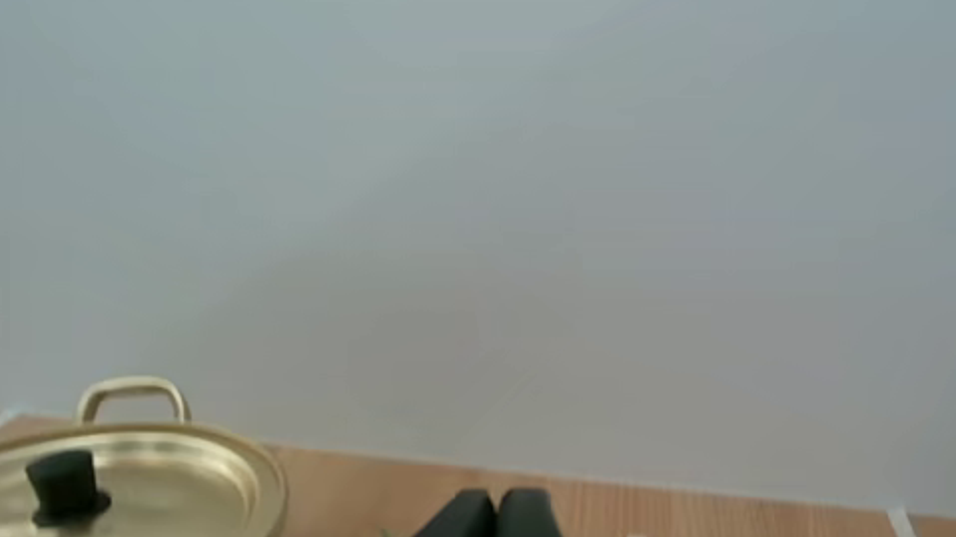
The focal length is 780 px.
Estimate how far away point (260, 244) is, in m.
0.484
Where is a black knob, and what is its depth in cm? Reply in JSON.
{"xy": [70, 500], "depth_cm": 30.7}
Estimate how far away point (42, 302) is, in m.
0.515
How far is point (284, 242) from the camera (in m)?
0.481
